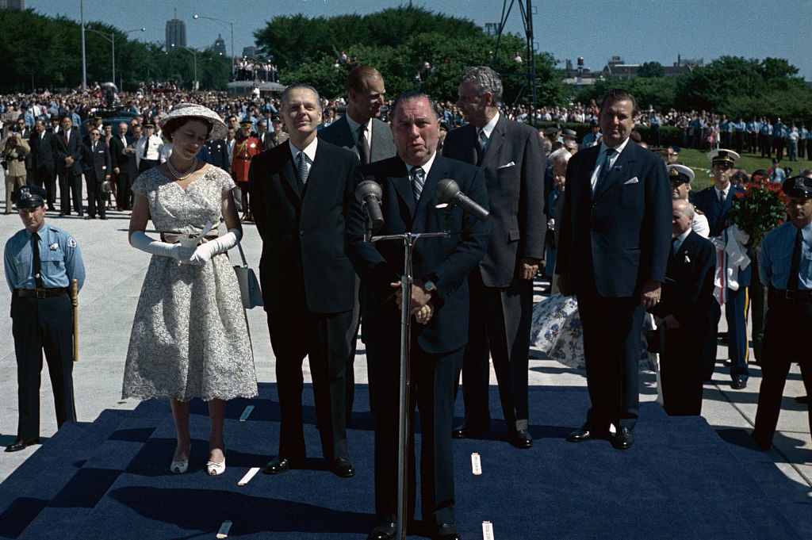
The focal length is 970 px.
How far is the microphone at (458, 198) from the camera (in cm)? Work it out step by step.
Edges: (435, 190), (489, 212)
True span parallel to the image plane ≈ 24.1 cm
Apparent span = √((489 − 435)² + (212 − 190)²) = 58 px
Depth = focal length × true span ÷ apparent span = 970 × 24.1 ÷ 58 = 403.1 cm
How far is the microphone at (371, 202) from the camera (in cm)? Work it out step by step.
Edges: (369, 179), (372, 231)
True span parallel to the image plane ≈ 22.0 cm
Apparent span = √((372 − 369)² + (231 − 179)²) = 52 px
Depth = focal length × true span ÷ apparent span = 970 × 22.0 ÷ 52 = 410.4 cm
